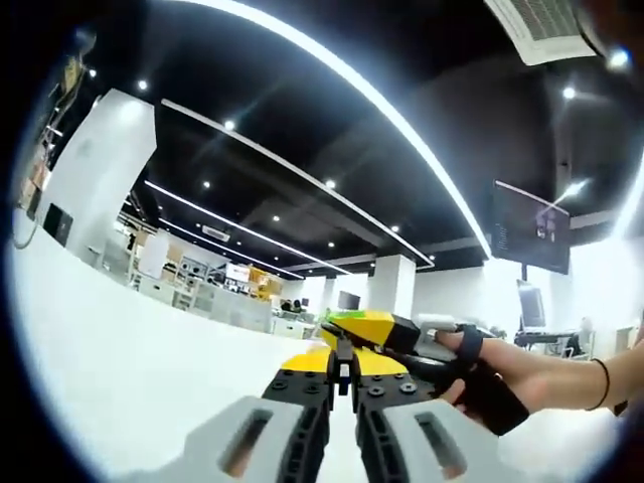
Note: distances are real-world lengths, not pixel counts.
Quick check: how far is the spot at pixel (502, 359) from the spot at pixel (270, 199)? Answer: Estimated: 406.9 cm.
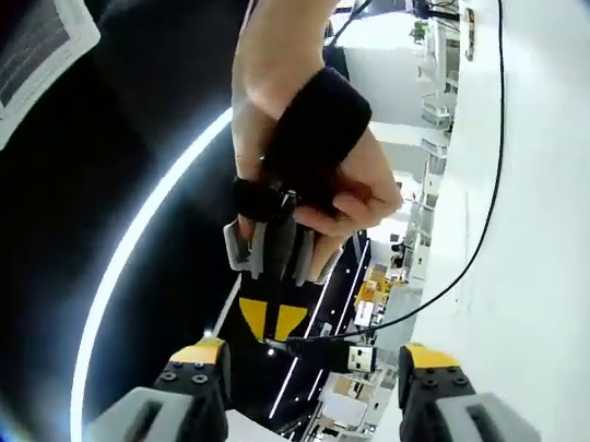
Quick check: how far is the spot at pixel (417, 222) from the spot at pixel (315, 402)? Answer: Estimated: 501.2 cm.
